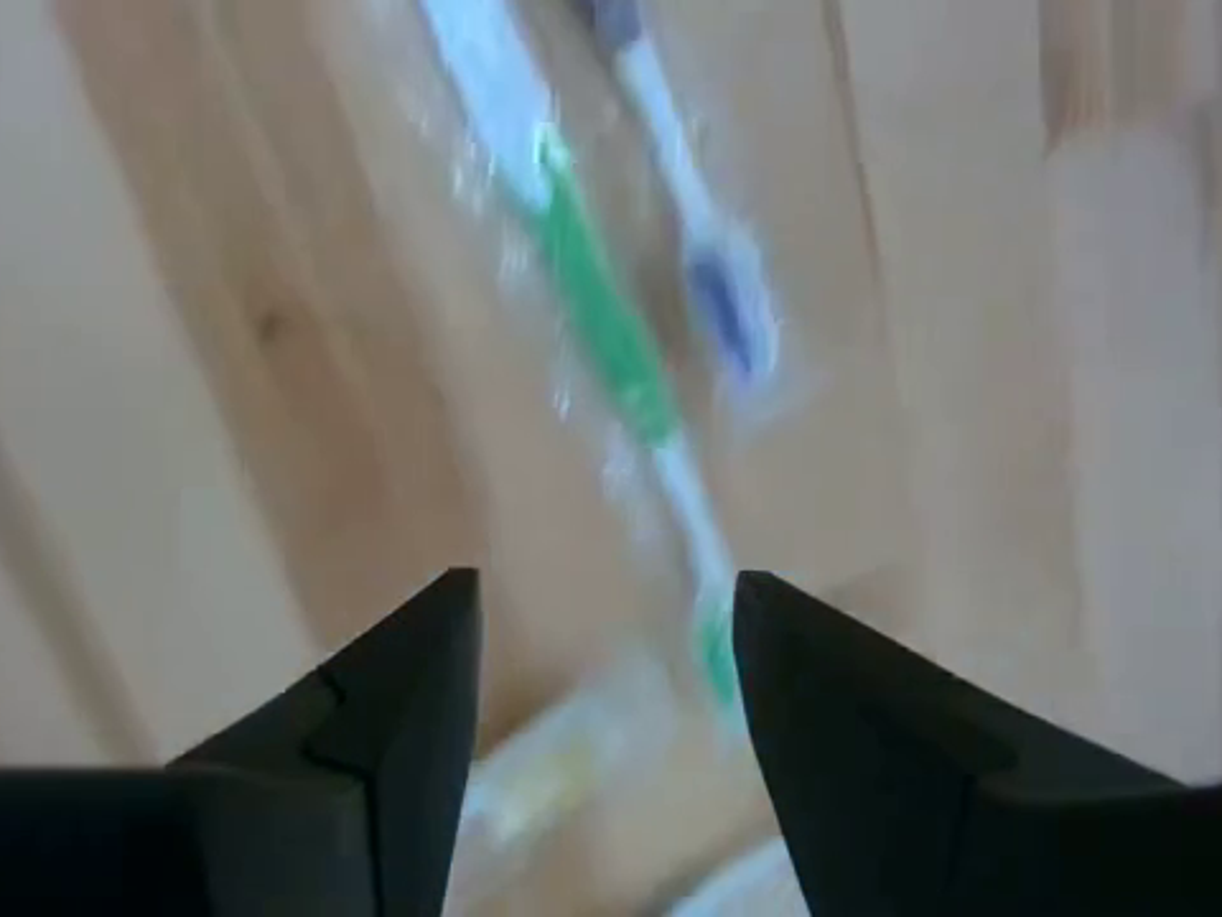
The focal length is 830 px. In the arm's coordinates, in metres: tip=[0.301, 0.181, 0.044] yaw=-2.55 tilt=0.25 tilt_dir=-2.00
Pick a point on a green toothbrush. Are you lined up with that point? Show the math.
Green toothbrush: pixel (604, 357)
Where the gripper would land: (525, 498)
Error right in the image: about 0.016 m
Error up in the image: about 0.027 m
Image right, in the arm's axes = (cos(yaw), sin(yaw)) = (cos(-2.55), sin(-2.55)) = (-0.830, -0.558)
Image up, in the arm's axes = (-sin(yaw), cos(yaw)) = (0.558, -0.830)
Move = error right * image right + error up * image up = 0.016 * (-0.830, -0.558) + 0.027 * (0.558, -0.830) = (0.002, -0.031) m
Target = tip + move = (0.301, 0.181) + (0.002, -0.031) = (0.303, 0.150) m
Distance to move = sqrt(0.002^2 + (-0.031)^2) = 0.031 m
Lined up (within 0.02 m)? 0.031 >= 0.02, so no
